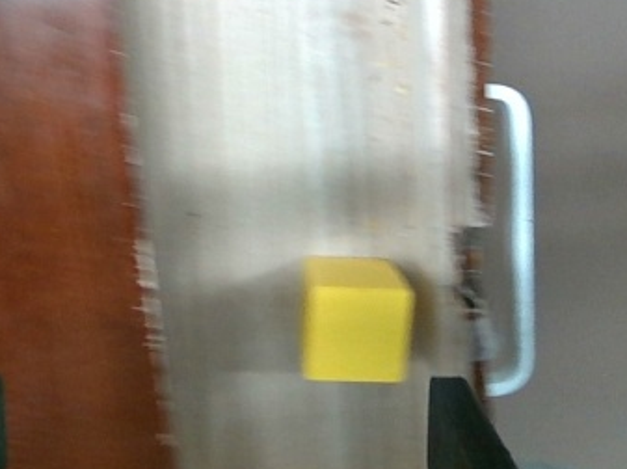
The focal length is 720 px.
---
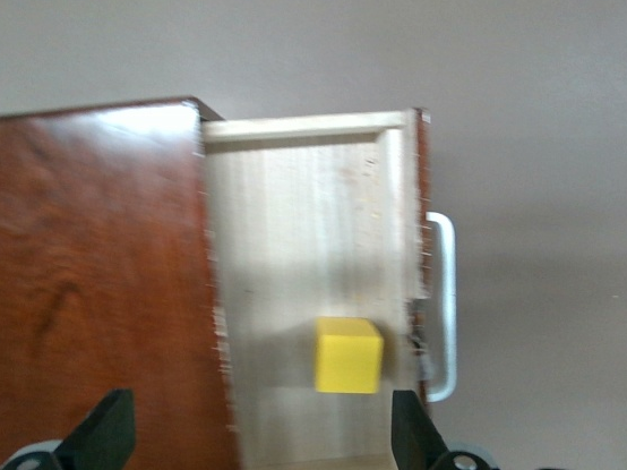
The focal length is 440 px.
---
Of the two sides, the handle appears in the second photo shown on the right.
